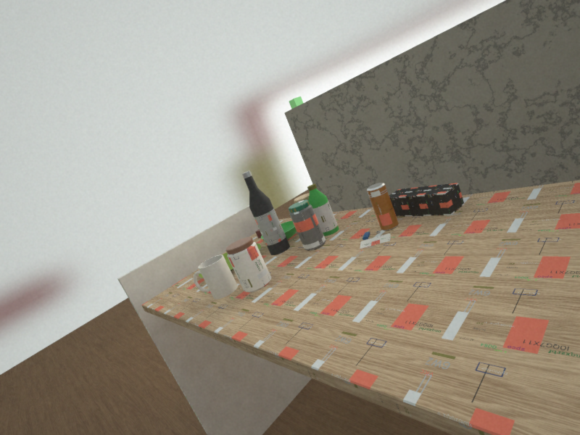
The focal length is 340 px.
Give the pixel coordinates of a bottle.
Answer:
[322,211]

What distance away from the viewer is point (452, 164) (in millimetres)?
1338

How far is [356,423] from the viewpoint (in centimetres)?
149.1

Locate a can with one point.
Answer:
[383,206]

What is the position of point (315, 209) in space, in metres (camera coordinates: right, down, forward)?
(0.086, -0.028, 1.146)

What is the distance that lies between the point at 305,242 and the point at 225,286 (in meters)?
0.28

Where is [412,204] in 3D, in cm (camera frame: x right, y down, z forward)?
(36.0, -3.7, 100.2)

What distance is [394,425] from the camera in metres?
1.41

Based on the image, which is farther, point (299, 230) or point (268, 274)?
point (299, 230)

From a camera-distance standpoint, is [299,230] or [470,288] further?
[299,230]

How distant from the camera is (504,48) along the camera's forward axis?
106.9cm

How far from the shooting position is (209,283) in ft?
3.32

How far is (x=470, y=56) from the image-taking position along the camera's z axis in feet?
3.73

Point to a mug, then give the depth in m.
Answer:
(216,277), 1.003 m

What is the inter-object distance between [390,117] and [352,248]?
71.8 cm

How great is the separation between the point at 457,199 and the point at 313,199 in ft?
1.42

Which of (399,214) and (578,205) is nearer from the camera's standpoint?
(578,205)

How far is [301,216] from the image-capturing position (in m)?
1.05

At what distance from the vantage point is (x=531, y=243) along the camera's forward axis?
650mm

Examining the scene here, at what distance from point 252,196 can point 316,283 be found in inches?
16.85

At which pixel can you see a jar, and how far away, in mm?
(248, 264), 940 mm
